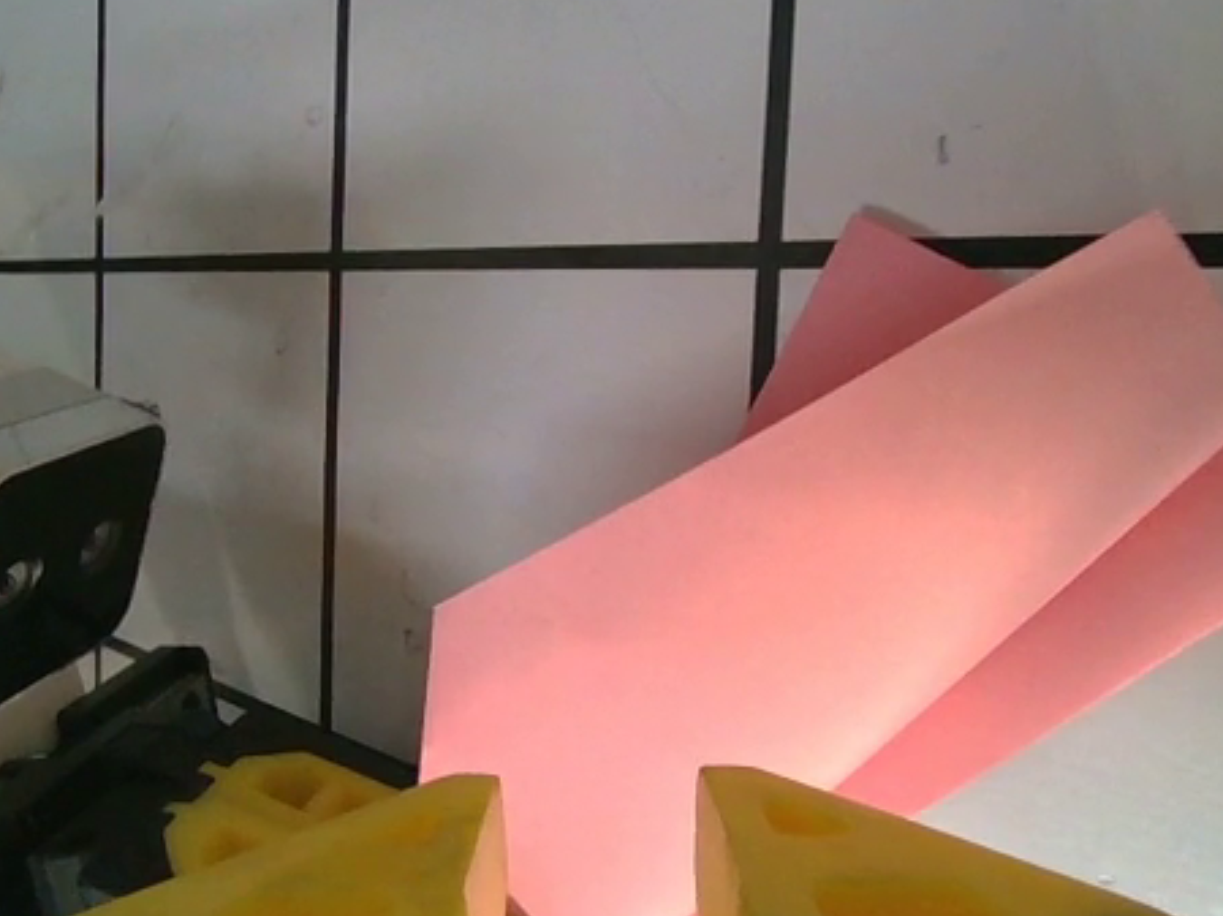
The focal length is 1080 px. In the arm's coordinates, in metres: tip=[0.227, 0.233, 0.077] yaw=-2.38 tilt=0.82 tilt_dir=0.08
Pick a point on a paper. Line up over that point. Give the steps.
Paper: pixel (949, 525)
Spot straight below the gripper: (864, 708)
Error right in the image ≈ 0.012 m
Error up in the image ≈ 0.023 m
Image right, in the arm's axes = (cos(yaw), sin(yaw)) = (cos(-2.38), sin(-2.38)) = (-0.724, -0.690)
Image up, in the arm's axes = (-sin(yaw), cos(yaw)) = (0.690, -0.724)
Move = error right × image right + error up × image up = 0.012 × (-0.724, -0.690) + 0.023 × (0.690, -0.724) = (0.007, -0.025) m
Target = tip + move = (0.227, 0.233) + (0.007, -0.025) = (0.234, 0.208) m
Distance to move = √(0.007² + (-0.025)²) = 0.026 m
Lined up before the move (within 0.02 m)? 0.026 ≥ 0.02, so no
